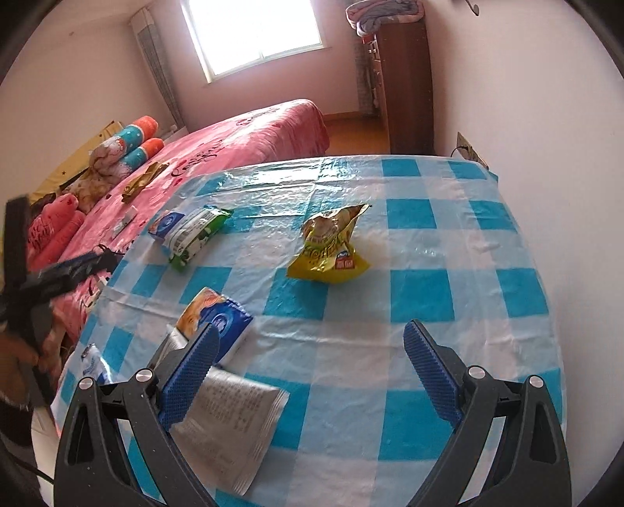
Need the farther of the grey pouch at 230,425 and the green-and-white packet at 194,233 from the camera. Reply in plain English.
I think the green-and-white packet.

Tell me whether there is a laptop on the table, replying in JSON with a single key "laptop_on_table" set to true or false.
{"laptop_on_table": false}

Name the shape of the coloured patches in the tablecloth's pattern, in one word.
Square

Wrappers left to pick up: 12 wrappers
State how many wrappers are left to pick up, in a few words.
12 wrappers

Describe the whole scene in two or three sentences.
A table with a blue-and-white checked cover stands in a bedroom, with several crumpled wrappers and packets scattered over it. Two dark gripper fingers with blue pads reach in from the bottom, and a hand holding a black device is at the left edge. Behind the table are a bed with a pink cover, a bright window and a dark wooden cabinet with folded fabric on top.

Tell me the distance from the viewpoint to pixel 448,357. Report lengths in centimetres. Reply in plain English.
It's about 7.6 cm away.

